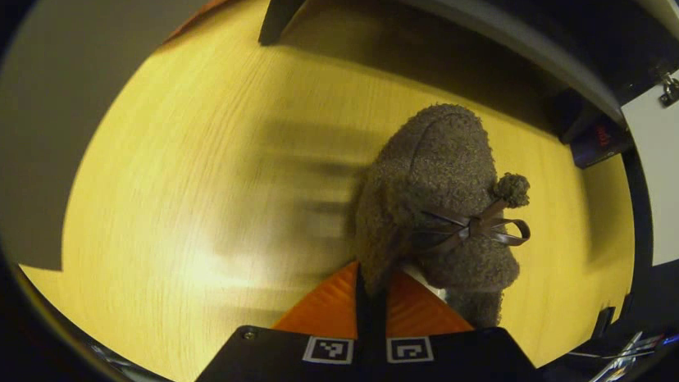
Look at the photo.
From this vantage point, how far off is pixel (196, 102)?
approximately 19.5 cm
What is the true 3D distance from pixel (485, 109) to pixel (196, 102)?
approximately 30.5 cm
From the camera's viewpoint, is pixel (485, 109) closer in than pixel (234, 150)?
no
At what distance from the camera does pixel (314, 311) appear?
approximately 10.6 cm
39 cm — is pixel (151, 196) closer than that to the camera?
yes
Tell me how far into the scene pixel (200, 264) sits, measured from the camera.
approximately 16.5 cm
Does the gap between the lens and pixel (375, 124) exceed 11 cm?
yes
